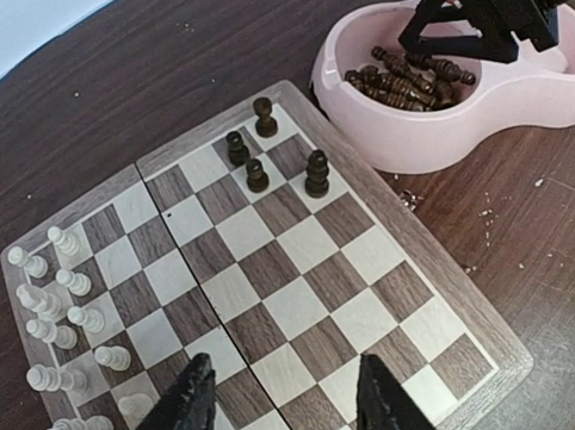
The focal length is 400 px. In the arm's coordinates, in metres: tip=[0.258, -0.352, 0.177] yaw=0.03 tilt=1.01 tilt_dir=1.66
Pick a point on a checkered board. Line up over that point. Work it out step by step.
Checkered board: pixel (278, 281)
Going straight down, the gripper lands at: (307, 389)
Error right in the image ~ -0.018 m
Error up in the image ~ 0.068 m
Image right, in the arm's axes = (cos(yaw), sin(yaw)) = (cos(0.03), sin(0.03)) = (1.000, 0.030)
Image up, in the arm's axes = (-sin(yaw), cos(yaw)) = (-0.030, 1.000)
Move = error right * image right + error up * image up = -0.018 * (1.000, 0.030) + 0.068 * (-0.030, 1.000) = (-0.020, 0.067) m
New position = tip + move = (0.258, -0.352) + (-0.020, 0.067) = (0.238, -0.285) m
Distance to move = sqrt((-0.020)**2 + 0.067**2) = 0.070 m
Already lined up (within 0.02 m)? 0.070 >= 0.02, so no
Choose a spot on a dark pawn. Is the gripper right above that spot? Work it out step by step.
Dark pawn: pixel (317, 170)
Going straight down, the gripper lands at: (307, 389)
Error right in the image ~ 0.009 m
Error up in the image ~ 0.127 m
Image right, in the arm's axes = (cos(yaw), sin(yaw)) = (cos(0.03), sin(0.03)) = (1.000, 0.030)
Image up, in the arm's axes = (-sin(yaw), cos(yaw)) = (-0.030, 1.000)
Move = error right * image right + error up * image up = 0.009 * (1.000, 0.030) + 0.127 * (-0.030, 1.000) = (0.005, 0.127) m
New position = tip + move = (0.258, -0.352) + (0.005, 0.127) = (0.263, -0.225) m
Distance to move = sqrt(0.005**2 + 0.127**2) = 0.127 m
Lined up (within 0.02 m)? 0.127 >= 0.02, so no
